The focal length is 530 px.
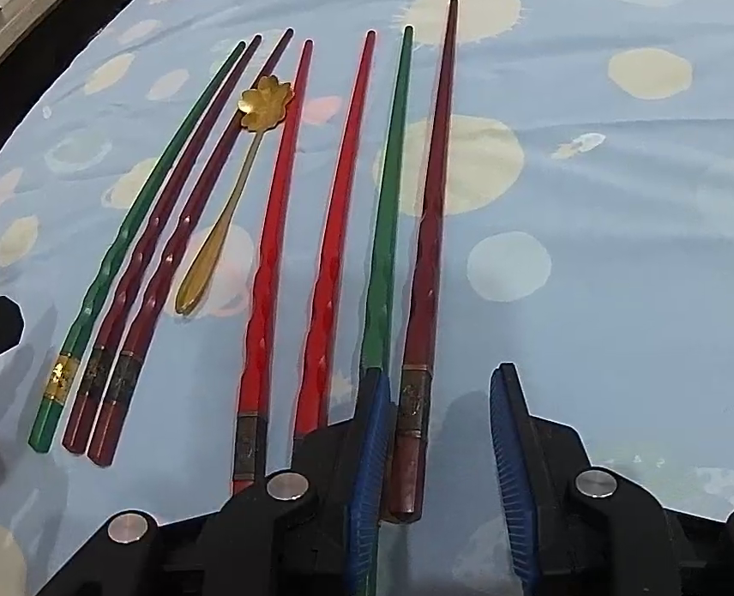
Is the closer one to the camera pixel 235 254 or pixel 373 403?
pixel 373 403

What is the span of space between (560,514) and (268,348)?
0.105m

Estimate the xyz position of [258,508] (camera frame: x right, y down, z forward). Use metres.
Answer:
(-0.017, 0.033, 0.077)

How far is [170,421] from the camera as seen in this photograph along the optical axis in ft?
0.518

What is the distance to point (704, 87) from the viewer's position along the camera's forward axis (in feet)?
0.534

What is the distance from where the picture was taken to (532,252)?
0.151m

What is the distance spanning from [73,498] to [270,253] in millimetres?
112

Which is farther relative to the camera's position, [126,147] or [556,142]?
[126,147]

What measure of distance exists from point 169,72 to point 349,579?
1.026 feet

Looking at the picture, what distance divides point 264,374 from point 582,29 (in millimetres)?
195

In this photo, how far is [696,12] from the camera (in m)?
0.187

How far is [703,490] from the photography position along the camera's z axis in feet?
0.331

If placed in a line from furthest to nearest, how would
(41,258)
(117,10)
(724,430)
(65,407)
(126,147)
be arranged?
(117,10) → (126,147) → (41,258) → (65,407) → (724,430)

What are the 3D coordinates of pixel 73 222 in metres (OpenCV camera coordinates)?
(-0.150, -0.034, 0.237)

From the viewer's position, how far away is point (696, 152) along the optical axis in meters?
0.150

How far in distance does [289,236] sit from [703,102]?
0.161 meters

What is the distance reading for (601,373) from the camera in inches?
4.94

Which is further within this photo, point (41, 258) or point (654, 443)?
point (41, 258)

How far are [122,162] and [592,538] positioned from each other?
266 millimetres

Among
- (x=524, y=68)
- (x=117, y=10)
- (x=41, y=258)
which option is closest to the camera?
(x=524, y=68)

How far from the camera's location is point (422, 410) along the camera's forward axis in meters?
0.134

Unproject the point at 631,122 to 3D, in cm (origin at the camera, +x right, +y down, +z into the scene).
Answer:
(9.4, -6.2, 16.5)

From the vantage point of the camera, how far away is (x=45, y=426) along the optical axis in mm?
172
